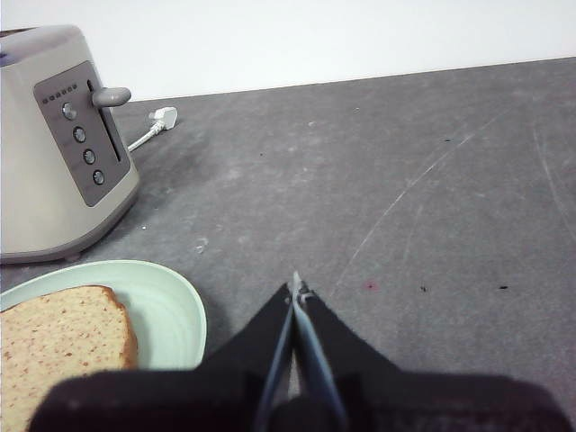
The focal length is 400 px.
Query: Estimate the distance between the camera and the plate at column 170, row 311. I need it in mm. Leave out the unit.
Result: 295
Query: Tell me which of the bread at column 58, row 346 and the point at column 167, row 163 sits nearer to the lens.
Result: bread at column 58, row 346
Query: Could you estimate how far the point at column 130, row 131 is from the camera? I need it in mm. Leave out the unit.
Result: 665
